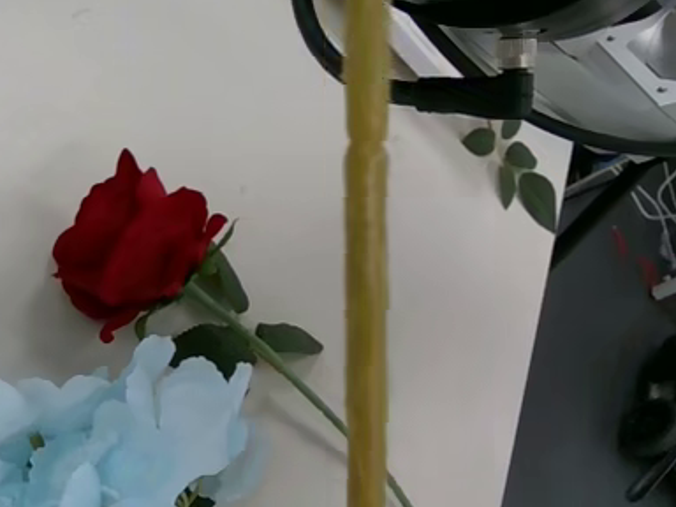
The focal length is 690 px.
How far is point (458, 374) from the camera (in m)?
0.549
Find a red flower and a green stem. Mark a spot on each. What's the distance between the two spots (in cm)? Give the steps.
Red flower: at (129, 245), depth ~ 31.6 cm
Green stem: at (194, 287), depth ~ 37.6 cm
Gap across the image ~ 2.4 cm
Depth gap = 37.6 - 31.6 = 6.0 cm
Distance = sqrt(gap across the image**2 + depth gap**2) = sqrt(2.4**2 + 6.0**2) = 6.5 cm
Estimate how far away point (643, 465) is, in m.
2.209
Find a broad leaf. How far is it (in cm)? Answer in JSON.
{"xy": [284, 338], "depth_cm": 43.2}
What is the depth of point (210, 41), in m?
0.498
